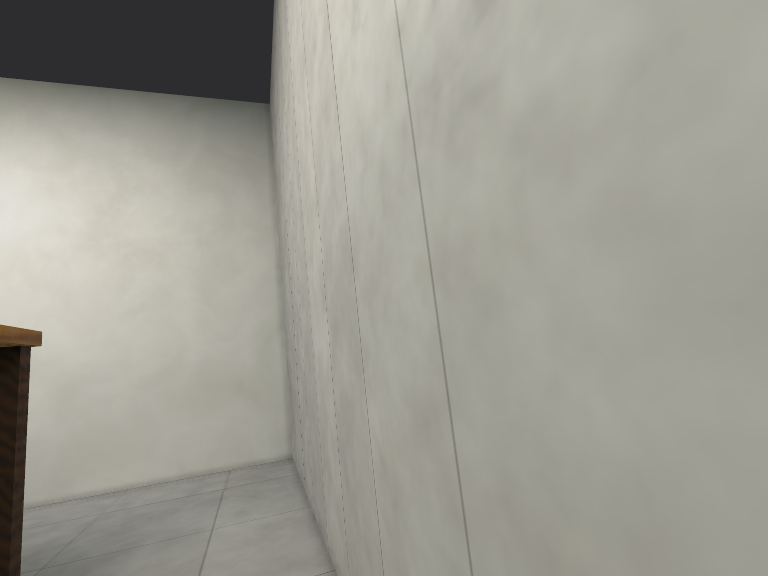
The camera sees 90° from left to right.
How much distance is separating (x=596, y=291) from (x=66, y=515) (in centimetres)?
237.0

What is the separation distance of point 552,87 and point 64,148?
2.891 metres

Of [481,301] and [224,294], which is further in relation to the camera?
[224,294]

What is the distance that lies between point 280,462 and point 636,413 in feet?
7.748

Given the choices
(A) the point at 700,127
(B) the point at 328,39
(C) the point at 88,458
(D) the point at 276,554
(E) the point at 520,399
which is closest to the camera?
(A) the point at 700,127

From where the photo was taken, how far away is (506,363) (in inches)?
10.63

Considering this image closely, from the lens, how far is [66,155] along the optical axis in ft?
7.298

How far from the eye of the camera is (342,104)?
685 millimetres

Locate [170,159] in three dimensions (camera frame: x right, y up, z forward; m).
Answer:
(-1.338, 0.805, 2.398)

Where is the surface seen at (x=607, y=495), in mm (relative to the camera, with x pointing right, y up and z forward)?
(114, -106, 196)

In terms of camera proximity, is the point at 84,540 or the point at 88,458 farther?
the point at 88,458

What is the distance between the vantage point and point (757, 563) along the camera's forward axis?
137 millimetres

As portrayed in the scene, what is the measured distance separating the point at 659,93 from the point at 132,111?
2969 mm

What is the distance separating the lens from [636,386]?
0.178 metres

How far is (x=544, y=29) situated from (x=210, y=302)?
238.8cm

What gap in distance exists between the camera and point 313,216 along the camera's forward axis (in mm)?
1066

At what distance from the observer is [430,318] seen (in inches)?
15.11

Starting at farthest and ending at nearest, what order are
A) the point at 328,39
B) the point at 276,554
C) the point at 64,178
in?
the point at 64,178, the point at 276,554, the point at 328,39

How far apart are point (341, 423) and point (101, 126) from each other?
2.530 metres

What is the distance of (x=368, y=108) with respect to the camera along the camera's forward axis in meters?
0.542

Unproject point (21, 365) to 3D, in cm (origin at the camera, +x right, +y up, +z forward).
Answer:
(-113.8, -24.3, 120.2)

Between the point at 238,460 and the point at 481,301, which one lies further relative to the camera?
the point at 238,460

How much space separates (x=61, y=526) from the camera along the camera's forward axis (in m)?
1.573
